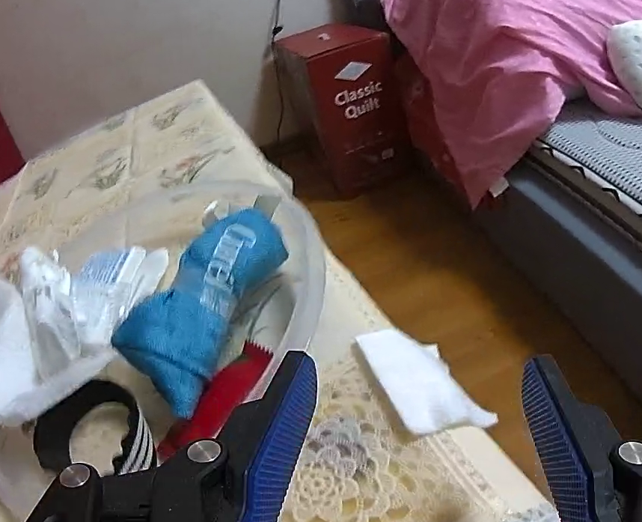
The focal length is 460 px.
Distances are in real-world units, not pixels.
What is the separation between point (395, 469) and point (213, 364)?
3.41 inches

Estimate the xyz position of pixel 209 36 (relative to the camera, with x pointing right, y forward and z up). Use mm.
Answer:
(-480, 1647, 869)

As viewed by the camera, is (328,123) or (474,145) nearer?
(474,145)

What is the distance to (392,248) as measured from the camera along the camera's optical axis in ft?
4.372

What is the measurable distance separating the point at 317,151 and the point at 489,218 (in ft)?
2.446

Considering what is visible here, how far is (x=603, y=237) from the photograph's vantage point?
2.343ft

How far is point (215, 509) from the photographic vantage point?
0.072m

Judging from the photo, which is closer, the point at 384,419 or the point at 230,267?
the point at 384,419

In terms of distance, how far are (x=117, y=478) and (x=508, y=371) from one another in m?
0.968

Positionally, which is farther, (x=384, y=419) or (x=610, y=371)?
(x=610, y=371)

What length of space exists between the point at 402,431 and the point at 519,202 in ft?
2.846

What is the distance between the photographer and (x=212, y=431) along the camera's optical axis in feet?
0.569

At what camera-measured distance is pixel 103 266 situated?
0.884 ft

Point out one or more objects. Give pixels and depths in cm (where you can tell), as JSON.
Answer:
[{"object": "red box", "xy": [352, 108], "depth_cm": 140.4}, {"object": "black band", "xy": [79, 408]}, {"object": "wooden floor", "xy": [438, 273], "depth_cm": 120.1}, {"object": "blue towel roll", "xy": [206, 303], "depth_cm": 19.4}, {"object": "clear plastic bowl", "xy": [307, 258]}, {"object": "flat white cloth", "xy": [420, 389], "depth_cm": 17.3}]

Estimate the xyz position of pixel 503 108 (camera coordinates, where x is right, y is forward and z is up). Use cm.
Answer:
(37.1, 86.6, 31.9)

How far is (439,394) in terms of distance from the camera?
6.68 inches

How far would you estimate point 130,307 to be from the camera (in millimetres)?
243

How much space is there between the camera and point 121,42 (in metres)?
1.574
